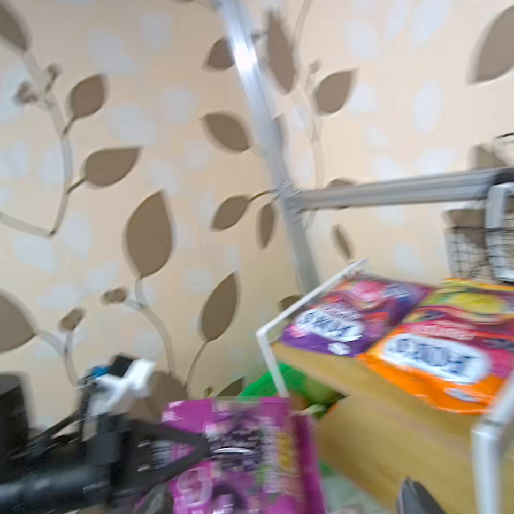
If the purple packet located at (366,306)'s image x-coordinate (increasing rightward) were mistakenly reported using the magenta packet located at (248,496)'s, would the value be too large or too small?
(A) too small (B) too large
(A) too small
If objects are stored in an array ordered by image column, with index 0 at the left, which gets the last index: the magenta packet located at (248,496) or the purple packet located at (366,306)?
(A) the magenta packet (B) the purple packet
(B) the purple packet
